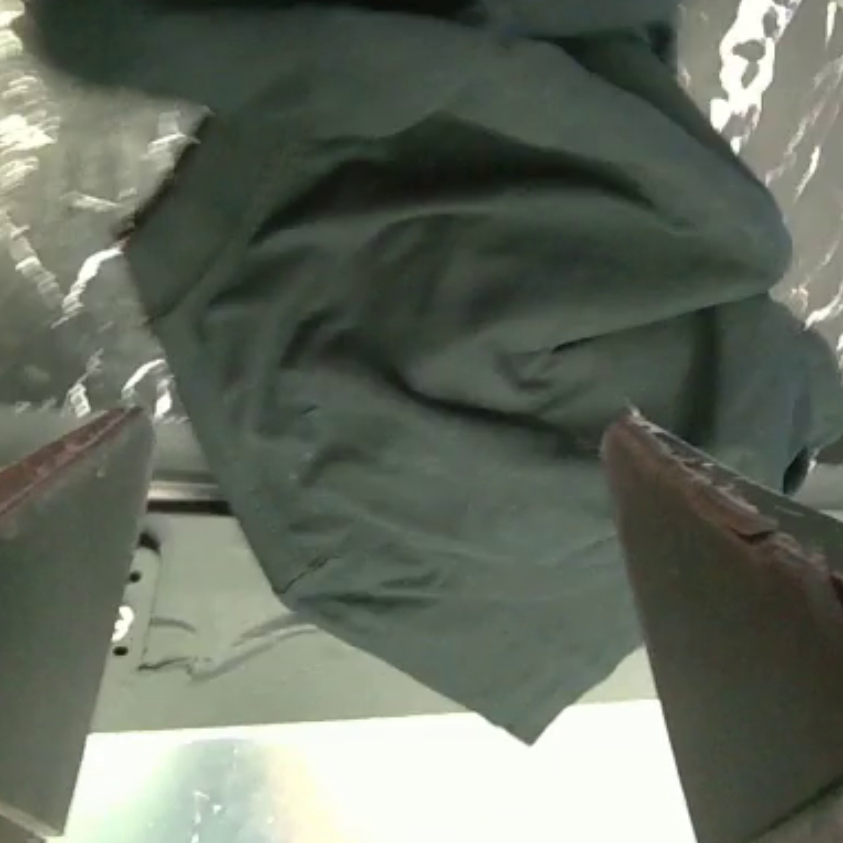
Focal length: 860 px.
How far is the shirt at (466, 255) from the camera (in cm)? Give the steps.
Real size ≈ 23.8 cm
Opposite edges: (166, 354), (745, 164)
Size in pixels = √((745 − 166)² + (354 − 164)²) = 609 px
Distance = focal length × real size ÷ size in pixels = 860 × 23.8 ÷ 609 = 33.6 cm
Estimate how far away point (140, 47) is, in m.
0.269
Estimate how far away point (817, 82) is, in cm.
34.7
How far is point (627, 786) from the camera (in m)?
0.522
